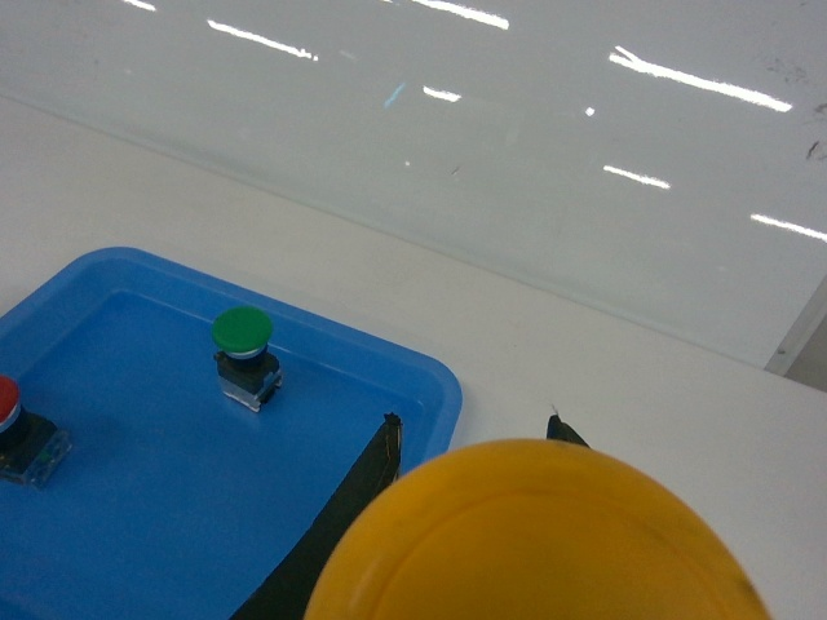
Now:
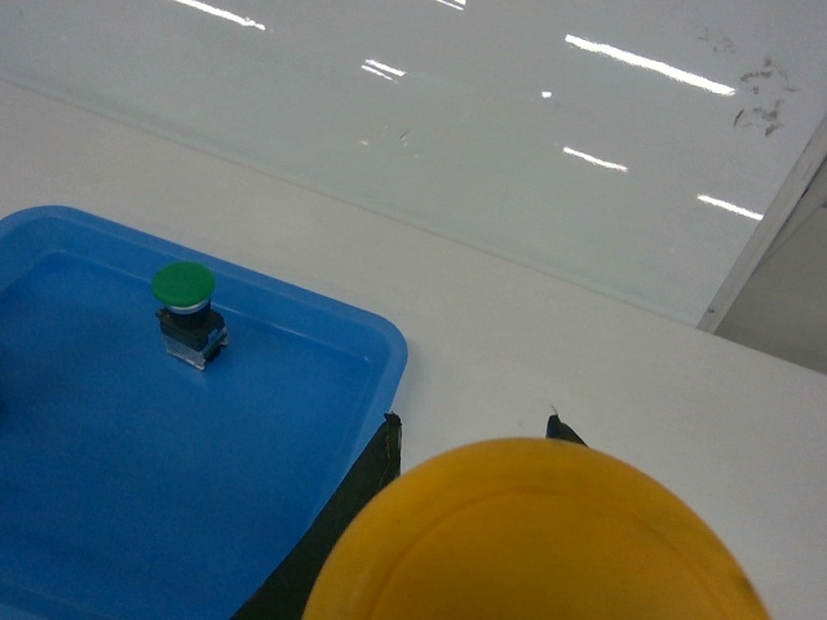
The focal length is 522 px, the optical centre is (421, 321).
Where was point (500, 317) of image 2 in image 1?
[555, 356]
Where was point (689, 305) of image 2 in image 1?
[756, 343]
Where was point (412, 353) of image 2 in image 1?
[467, 396]
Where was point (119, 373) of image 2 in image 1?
[178, 415]
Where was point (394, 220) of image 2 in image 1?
[445, 254]
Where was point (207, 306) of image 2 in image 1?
[263, 352]
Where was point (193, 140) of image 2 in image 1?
[248, 176]
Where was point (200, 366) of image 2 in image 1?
[255, 408]
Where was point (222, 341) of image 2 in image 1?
[277, 383]
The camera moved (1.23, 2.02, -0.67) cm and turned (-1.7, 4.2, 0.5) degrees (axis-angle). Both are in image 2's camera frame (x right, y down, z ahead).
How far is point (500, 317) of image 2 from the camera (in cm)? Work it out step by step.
Match in image 1: (555, 356)
Lens distortion: small
Without the rotation = (555, 356) rotated by (1.7, -4.2, -0.5) degrees = (515, 339)
Shift in y = 339 − 317 = 22 px
Pixels from centre = 339 − 321 = 18 px
Depth = (focal length × move down − pixels from centre × move ahead) ÷ shift = (522 × 2.02 − 18 × (-0.67)) ÷ 22 = (1054.44 − (-12.06)) ÷ 22 = 1066.5 ÷ 22 = 48.5 cm
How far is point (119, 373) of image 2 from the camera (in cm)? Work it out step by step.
Match in image 1: (178, 415)
Lens distortion: small
Without the rotation = (178, 415) rotated by (1.7, -4.2, -0.5) degrees = (132, 405)
Shift in y = 405 − 373 = 32 px
Pixels from centre = 405 − 321 = 84 px
Depth = (focal length × move down − pixels from centre × move ahead) ÷ shift = (522 × 2.02 − 84 × (-0.67)) ÷ 32 = (1054.44 − (-56.28)) ÷ 32 = 1110.72 ÷ 32 = 34.7 cm
